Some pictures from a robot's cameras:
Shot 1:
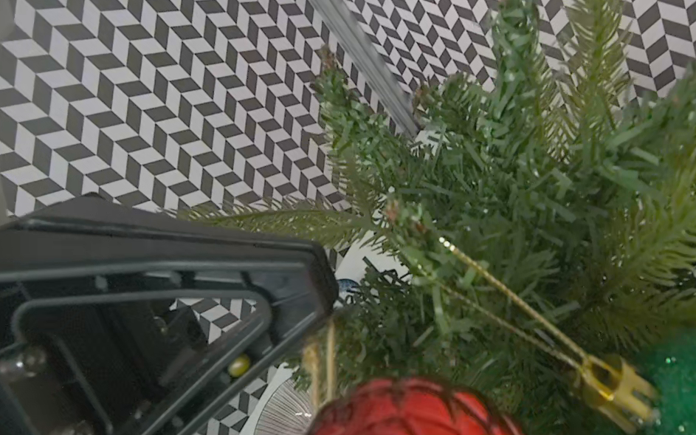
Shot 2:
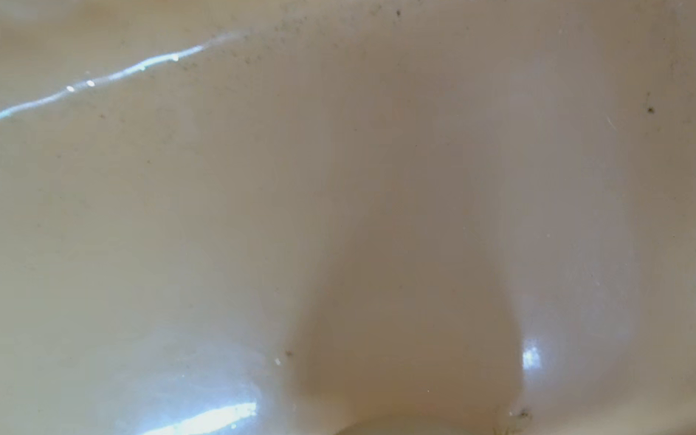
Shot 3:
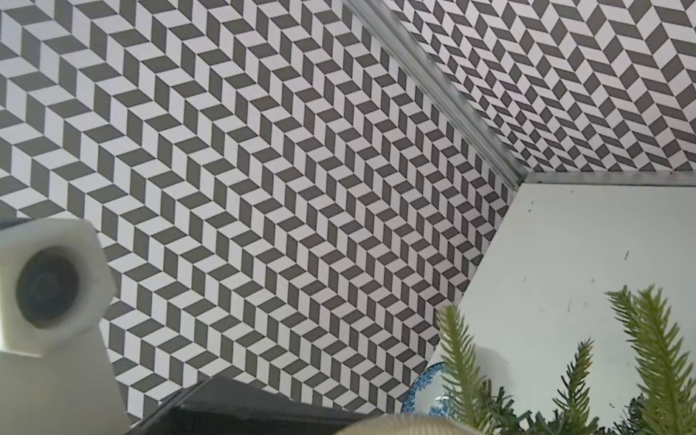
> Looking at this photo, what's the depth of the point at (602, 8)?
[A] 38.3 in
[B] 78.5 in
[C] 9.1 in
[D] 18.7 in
D
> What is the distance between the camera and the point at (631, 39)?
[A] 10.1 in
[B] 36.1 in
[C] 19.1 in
C
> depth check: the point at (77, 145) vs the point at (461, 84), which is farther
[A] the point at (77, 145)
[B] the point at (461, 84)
B
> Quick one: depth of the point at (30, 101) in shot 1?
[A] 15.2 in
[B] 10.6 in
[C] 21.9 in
C
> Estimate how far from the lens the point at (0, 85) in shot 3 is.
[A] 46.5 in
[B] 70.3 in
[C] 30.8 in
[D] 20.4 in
D
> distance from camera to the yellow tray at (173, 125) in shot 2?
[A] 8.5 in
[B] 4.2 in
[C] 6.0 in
B
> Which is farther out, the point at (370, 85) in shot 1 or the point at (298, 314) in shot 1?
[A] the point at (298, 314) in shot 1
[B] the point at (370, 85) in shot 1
B
